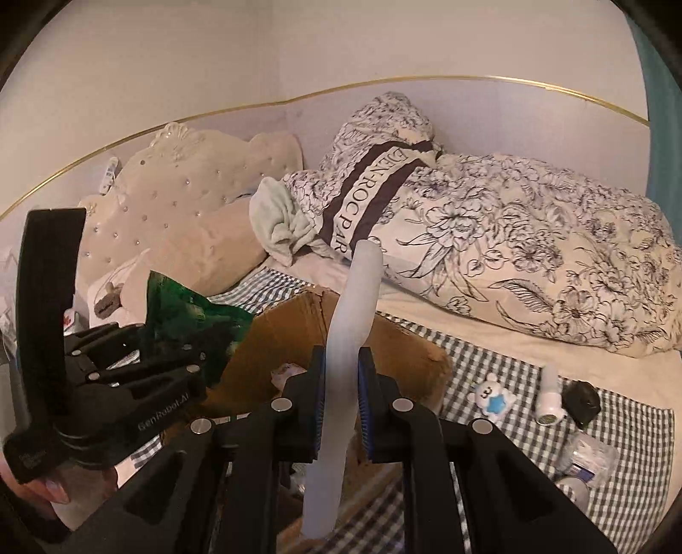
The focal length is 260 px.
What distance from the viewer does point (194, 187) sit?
3.770 feet

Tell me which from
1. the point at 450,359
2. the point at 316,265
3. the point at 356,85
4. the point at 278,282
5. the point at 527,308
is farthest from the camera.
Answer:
the point at 356,85

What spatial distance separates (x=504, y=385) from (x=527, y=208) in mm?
368

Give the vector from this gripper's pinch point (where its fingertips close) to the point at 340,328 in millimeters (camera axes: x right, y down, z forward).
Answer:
(-1, -15, 4)

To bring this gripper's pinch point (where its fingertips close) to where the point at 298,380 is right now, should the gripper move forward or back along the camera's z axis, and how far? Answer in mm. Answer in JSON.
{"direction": "back", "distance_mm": 28}

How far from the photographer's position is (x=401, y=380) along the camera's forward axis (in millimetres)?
316

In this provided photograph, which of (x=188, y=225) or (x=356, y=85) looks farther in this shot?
(x=356, y=85)

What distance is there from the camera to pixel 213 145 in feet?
3.849

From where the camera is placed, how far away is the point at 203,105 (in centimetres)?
109.4

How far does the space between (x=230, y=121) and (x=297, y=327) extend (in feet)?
4.910

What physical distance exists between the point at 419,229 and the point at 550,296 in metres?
0.285

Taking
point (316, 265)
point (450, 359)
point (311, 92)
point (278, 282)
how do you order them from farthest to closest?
point (311, 92), point (316, 265), point (278, 282), point (450, 359)

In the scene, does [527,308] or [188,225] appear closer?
[527,308]

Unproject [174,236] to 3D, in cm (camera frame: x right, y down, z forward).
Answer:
(-51.3, -15.5, 69.1)

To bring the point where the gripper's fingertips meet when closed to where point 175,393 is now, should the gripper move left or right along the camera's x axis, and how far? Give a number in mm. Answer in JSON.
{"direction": "left", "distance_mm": 76}

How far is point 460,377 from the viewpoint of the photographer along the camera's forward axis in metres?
0.374

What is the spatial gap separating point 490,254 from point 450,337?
17.0 centimetres

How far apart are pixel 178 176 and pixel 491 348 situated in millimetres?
1444

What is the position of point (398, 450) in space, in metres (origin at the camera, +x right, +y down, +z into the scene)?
(0.017, 0.049, 0.066)

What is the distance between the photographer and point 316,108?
135.5cm

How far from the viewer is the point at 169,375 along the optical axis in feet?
0.335

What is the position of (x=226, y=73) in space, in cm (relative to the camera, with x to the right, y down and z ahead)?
(-69.5, -129.4, 109.8)

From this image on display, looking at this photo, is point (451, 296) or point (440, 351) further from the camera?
point (451, 296)

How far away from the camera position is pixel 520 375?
13.67 inches

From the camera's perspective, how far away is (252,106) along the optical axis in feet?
4.325

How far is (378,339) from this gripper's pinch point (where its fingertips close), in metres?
0.194

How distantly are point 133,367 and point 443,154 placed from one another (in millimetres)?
1026
